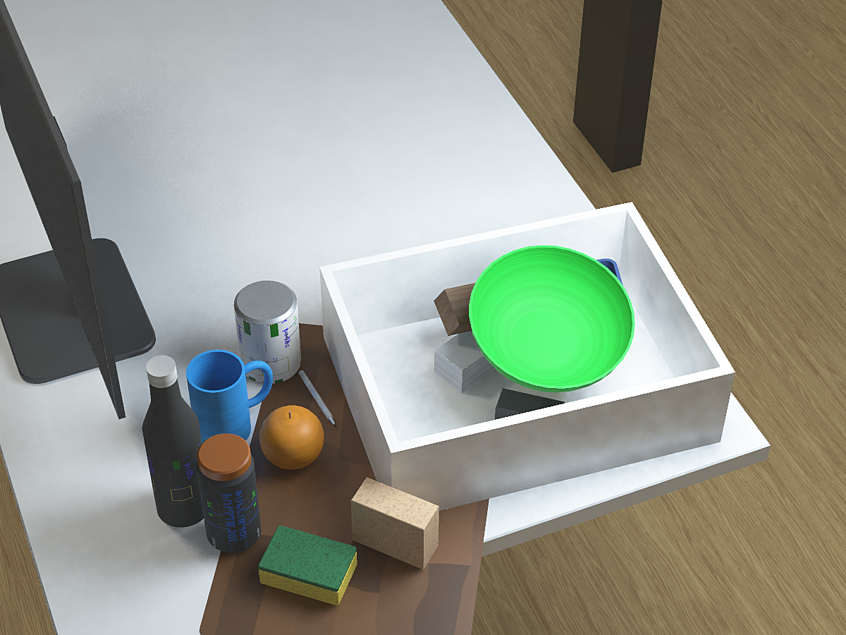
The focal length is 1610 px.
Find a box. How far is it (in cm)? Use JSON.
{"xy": [395, 523], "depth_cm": 171.8}
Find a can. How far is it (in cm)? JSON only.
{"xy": [268, 329], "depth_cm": 187.0}
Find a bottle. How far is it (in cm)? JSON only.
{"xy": [172, 446], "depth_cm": 169.4}
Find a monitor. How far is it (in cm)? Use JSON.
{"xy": [38, 277], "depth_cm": 205.7}
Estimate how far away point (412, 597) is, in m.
1.73
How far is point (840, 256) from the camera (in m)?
3.17
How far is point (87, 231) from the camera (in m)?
1.59
